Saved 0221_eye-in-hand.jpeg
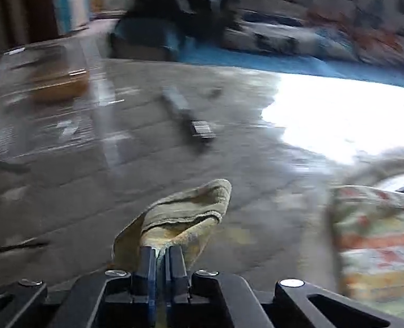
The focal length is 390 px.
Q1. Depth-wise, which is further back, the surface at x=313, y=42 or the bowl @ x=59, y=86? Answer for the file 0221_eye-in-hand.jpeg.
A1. surface at x=313, y=42

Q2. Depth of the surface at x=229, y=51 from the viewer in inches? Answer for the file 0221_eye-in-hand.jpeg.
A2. 64.1

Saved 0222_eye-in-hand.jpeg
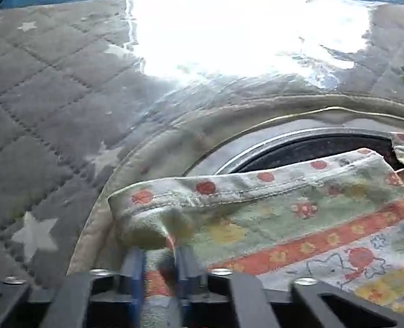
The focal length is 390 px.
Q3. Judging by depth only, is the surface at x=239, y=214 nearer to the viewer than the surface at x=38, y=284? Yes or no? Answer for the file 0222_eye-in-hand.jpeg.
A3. no

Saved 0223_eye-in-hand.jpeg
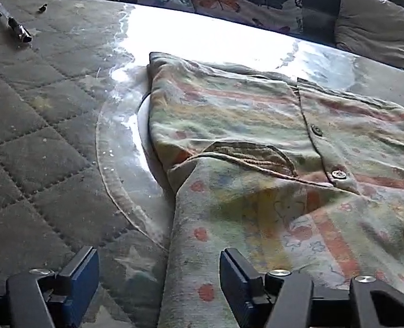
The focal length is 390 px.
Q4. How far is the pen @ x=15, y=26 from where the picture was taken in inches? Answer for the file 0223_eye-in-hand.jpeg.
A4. 15.5

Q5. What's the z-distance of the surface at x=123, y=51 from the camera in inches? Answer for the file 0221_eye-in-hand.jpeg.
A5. 53.6

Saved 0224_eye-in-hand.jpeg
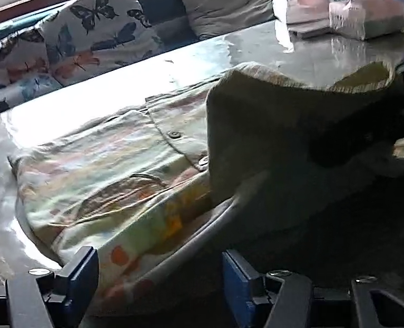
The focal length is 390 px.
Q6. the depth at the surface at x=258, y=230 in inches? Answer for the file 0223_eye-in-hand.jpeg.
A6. 9.0

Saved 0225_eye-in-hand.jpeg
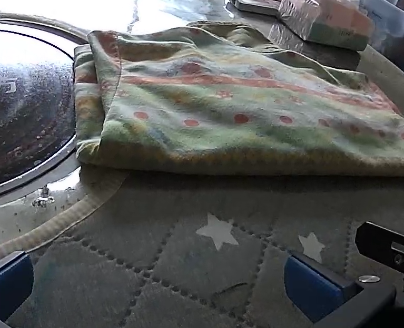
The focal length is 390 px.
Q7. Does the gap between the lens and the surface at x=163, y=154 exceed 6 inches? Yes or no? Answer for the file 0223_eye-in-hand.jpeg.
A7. yes

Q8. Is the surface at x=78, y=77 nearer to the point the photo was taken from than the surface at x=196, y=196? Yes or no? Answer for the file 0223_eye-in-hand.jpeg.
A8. no

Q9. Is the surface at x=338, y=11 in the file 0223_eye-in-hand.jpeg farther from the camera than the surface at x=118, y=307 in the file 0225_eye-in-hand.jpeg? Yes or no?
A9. yes

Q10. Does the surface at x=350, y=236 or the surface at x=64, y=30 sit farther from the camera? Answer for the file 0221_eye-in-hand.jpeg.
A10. surface at x=64, y=30

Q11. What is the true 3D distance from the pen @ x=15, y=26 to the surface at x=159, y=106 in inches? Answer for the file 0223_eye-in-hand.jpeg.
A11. 8.6

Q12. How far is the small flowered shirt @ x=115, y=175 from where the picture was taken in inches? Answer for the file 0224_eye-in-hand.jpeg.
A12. 13.7

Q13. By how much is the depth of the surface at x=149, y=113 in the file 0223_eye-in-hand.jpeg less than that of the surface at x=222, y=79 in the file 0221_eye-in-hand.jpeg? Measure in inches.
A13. 8.1

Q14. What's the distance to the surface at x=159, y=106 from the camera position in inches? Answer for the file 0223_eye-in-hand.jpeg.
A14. 12.9

